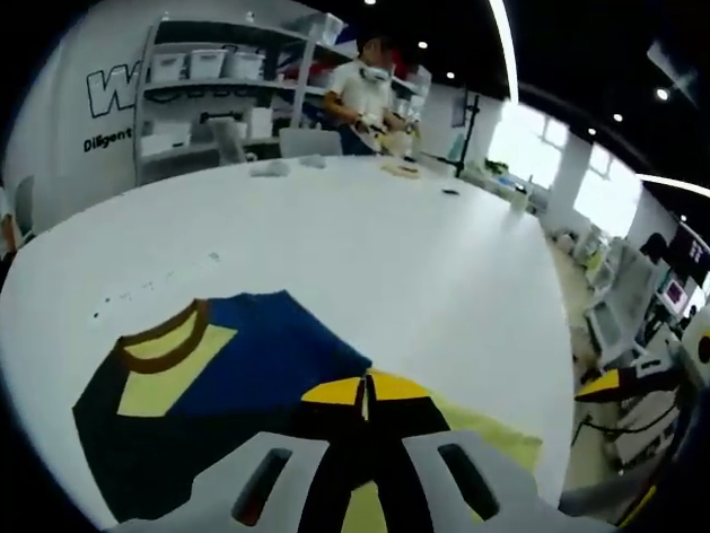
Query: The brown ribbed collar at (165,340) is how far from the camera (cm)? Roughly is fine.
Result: Around 19 cm.
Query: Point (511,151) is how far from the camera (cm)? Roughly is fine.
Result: Around 395 cm.
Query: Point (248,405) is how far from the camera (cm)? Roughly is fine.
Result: Around 17 cm.
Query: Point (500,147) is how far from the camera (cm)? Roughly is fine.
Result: Around 405 cm.
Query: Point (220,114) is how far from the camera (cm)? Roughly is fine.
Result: Around 184 cm.
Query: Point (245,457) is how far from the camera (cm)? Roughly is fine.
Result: Around 5 cm.
